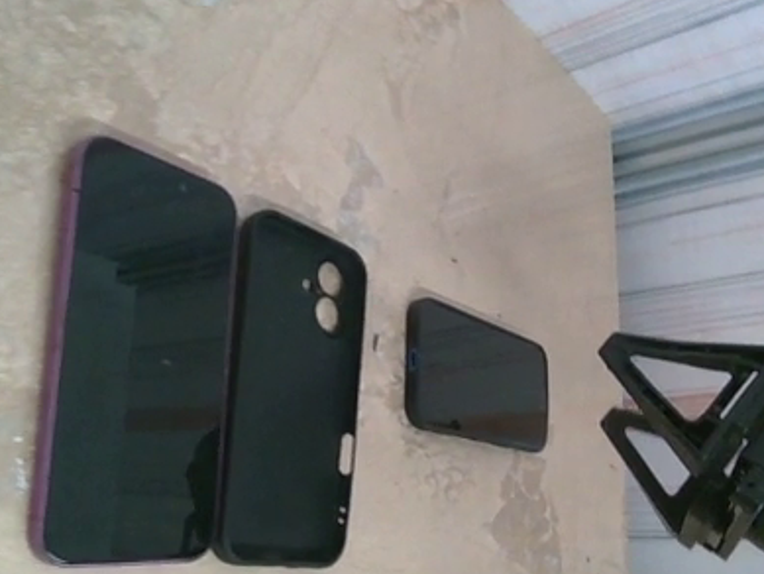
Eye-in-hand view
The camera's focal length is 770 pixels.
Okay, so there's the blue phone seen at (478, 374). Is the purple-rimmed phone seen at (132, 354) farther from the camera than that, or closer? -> closer
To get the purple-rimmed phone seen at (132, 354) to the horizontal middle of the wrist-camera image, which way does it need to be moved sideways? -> right
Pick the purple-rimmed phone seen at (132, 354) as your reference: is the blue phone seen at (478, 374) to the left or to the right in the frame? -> right
